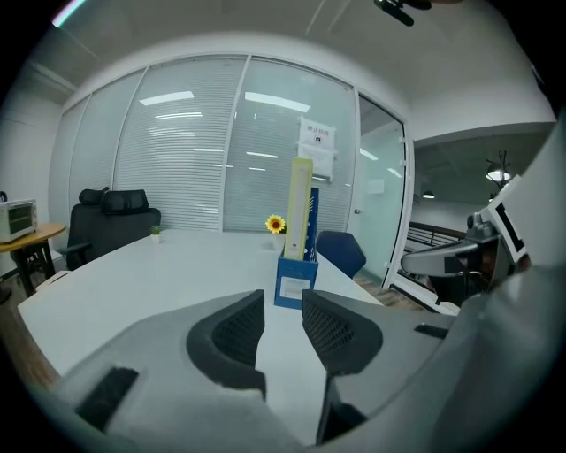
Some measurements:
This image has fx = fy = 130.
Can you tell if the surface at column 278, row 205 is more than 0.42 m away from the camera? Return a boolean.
True
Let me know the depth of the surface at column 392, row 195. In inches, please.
58.0
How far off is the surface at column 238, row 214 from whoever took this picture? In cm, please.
96.4
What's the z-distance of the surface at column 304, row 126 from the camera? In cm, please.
93.3
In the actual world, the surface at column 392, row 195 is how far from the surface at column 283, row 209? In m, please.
1.549
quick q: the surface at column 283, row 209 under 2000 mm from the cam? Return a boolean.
True
